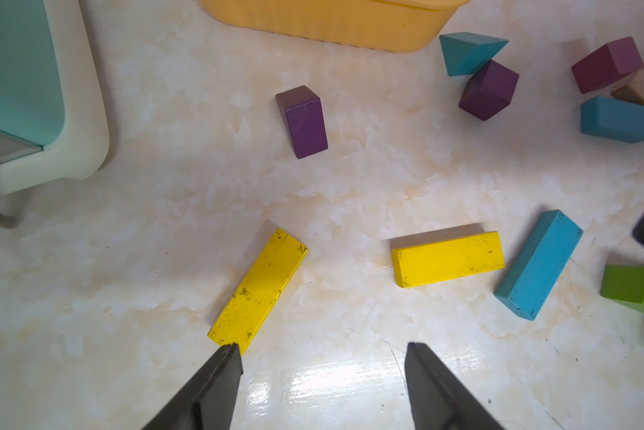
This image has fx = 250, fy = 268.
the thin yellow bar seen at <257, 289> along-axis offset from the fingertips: 84 mm
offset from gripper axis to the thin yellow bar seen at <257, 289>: 48 mm left, then 43 mm down
